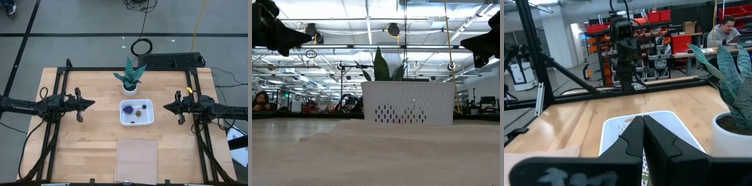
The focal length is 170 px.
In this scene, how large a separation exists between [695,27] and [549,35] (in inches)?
151.06

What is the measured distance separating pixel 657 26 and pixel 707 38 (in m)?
1.052

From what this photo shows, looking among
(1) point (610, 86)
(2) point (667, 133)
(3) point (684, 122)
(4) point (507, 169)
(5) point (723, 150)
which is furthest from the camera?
(1) point (610, 86)

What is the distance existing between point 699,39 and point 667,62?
184.6 centimetres

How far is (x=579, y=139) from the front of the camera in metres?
0.446

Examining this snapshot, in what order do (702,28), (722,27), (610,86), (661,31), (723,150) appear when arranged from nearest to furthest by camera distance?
(723,150) < (610,86) < (661,31) < (722,27) < (702,28)

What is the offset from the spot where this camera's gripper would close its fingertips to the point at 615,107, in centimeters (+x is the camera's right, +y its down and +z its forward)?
(-5.6, 3.6, 51.0)

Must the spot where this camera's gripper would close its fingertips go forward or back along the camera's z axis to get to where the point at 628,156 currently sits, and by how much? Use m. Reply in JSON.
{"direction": "back", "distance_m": 0.052}

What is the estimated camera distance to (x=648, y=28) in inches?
84.34

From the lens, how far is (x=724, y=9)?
3.790m

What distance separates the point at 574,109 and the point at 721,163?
66.7 cm

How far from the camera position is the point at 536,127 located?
548 mm

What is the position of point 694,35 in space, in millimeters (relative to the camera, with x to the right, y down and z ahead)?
(1407, -1212, 3558)

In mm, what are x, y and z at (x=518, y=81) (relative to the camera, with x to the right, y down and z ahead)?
(-2430, -245, 3630)

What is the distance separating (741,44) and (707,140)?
2.369m

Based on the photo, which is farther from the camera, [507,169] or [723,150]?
[507,169]

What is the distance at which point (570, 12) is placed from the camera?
4.604 m

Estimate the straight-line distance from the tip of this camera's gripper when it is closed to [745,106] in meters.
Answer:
0.235

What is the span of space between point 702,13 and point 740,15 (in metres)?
0.996

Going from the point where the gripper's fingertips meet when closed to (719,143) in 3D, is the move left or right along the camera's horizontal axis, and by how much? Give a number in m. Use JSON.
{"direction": "right", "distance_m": 0.157}

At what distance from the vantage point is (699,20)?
11.947ft

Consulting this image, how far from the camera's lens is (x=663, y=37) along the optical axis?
2.108 metres

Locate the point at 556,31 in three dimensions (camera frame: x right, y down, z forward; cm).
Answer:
(-203.7, -174.1, 466.6)

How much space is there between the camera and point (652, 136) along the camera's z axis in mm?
77

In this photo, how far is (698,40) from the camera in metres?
3.612

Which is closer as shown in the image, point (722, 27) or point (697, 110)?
point (697, 110)

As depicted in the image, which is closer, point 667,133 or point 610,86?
point 667,133
